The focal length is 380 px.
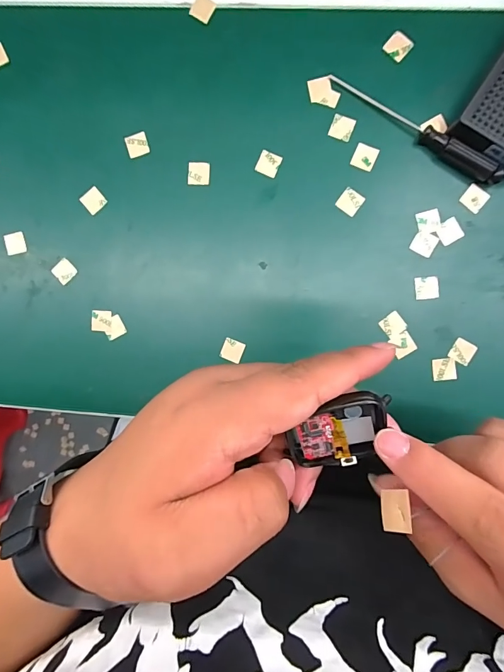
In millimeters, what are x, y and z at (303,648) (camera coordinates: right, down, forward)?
(25, 148, 185)

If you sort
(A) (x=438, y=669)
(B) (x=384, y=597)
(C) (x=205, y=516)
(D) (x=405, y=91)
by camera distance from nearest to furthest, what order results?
(C) (x=205, y=516)
(A) (x=438, y=669)
(B) (x=384, y=597)
(D) (x=405, y=91)

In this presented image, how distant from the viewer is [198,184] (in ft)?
0.900

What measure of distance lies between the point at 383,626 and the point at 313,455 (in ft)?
0.386

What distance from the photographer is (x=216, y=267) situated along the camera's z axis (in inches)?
10.99

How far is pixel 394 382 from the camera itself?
0.897ft

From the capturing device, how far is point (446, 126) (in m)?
0.258

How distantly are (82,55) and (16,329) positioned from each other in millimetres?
208

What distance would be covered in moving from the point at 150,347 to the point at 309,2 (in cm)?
26.6

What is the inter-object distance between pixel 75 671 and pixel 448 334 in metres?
0.282

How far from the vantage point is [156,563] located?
4.94 inches

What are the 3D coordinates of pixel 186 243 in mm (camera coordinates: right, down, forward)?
(-48, -68, 279)

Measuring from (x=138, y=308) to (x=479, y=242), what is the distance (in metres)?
0.247

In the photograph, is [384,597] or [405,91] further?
[405,91]

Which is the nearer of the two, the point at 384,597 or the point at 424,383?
the point at 384,597

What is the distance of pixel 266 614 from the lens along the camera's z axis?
19.9cm

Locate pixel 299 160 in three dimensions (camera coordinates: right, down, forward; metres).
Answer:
(0.033, -0.124, 0.267)

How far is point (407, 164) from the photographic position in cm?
26.3

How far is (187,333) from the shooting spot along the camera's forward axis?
0.284 m

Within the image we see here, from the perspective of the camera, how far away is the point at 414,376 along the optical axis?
0.274 meters

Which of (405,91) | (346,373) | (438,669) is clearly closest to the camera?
(346,373)

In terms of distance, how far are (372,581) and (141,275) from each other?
25.4 cm
